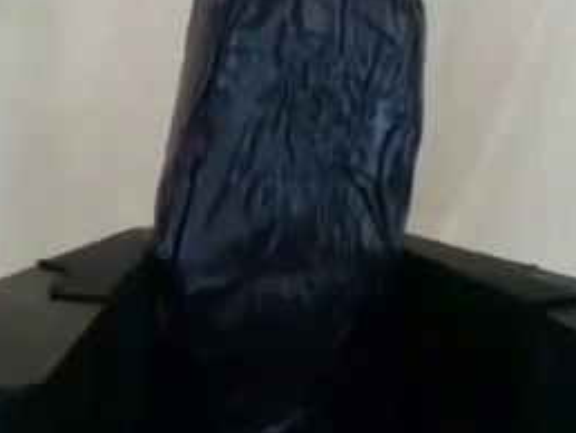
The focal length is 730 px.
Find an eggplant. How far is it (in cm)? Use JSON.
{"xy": [300, 34], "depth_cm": 8.8}
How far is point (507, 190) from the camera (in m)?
0.172
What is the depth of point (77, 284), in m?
0.072
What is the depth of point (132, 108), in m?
0.168
